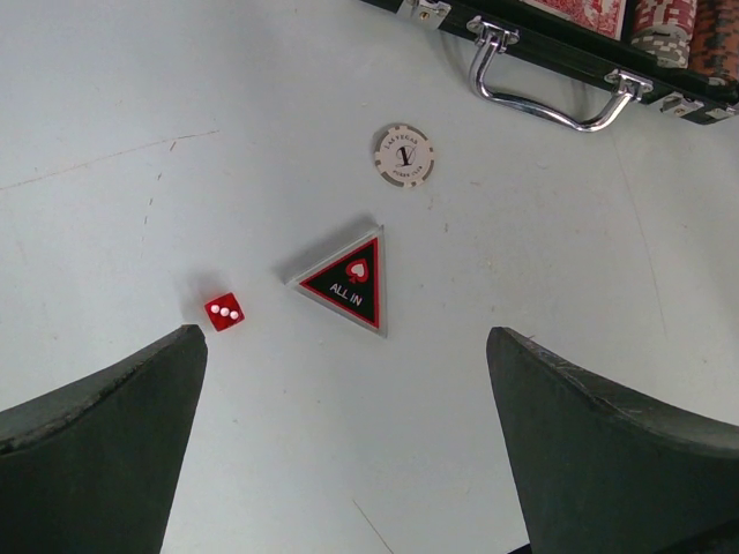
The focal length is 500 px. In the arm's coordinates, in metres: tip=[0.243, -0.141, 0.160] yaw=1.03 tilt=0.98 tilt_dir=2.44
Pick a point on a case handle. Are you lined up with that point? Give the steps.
Case handle: pixel (498, 39)
Where the gripper would land if it went straight down: (284, 326)
Error right in the image ~ 0.128 m
Error up in the image ~ 0.177 m
Image right, in the arm's axes = (cos(yaw), sin(yaw)) = (cos(1.03), sin(1.03)) = (0.515, 0.857)
Image up, in the arm's axes = (-sin(yaw), cos(yaw)) = (-0.857, 0.515)
Move = error right * image right + error up * image up = 0.128 * (0.515, 0.857) + 0.177 * (-0.857, 0.515) = (-0.086, 0.201) m
Target = tip + move = (0.243, -0.141) + (-0.086, 0.201) = (0.157, 0.060) m
Distance to move = sqrt((-0.086)**2 + 0.201**2) = 0.219 m
Lined up (within 0.02 m)? 0.219 >= 0.02, so no
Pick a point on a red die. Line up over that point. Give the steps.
Red die: pixel (225, 312)
Where the gripper would land if it went straight down: (284, 326)
Error right in the image ~ -0.034 m
Error up in the image ~ 0.009 m
Image right, in the arm's axes = (cos(yaw), sin(yaw)) = (cos(1.03), sin(1.03)) = (0.515, 0.857)
Image up, in the arm's axes = (-sin(yaw), cos(yaw)) = (-0.857, 0.515)
Move = error right * image right + error up * image up = -0.034 * (0.515, 0.857) + 0.009 * (-0.857, 0.515) = (-0.025, -0.025) m
Target = tip + move = (0.243, -0.141) + (-0.025, -0.025) = (0.218, -0.166) m
Distance to move = sqrt((-0.025)**2 + (-0.025)**2) = 0.035 m
Lined up already (within 0.02 m)? 0.035 >= 0.02, so no
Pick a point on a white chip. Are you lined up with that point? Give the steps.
White chip: pixel (405, 152)
Where the gripper would land if it went straight down: (284, 326)
Error right in the image ~ 0.077 m
Error up in the image ~ 0.110 m
Image right, in the arm's axes = (cos(yaw), sin(yaw)) = (cos(1.03), sin(1.03)) = (0.515, 0.857)
Image up, in the arm's axes = (-sin(yaw), cos(yaw)) = (-0.857, 0.515)
Move = error right * image right + error up * image up = 0.077 * (0.515, 0.857) + 0.110 * (-0.857, 0.515) = (-0.055, 0.123) m
Target = tip + move = (0.243, -0.141) + (-0.055, 0.123) = (0.188, -0.018) m
Distance to move = sqrt((-0.055)**2 + 0.123**2) = 0.135 m
Lined up (within 0.02 m)? 0.135 >= 0.02, so no
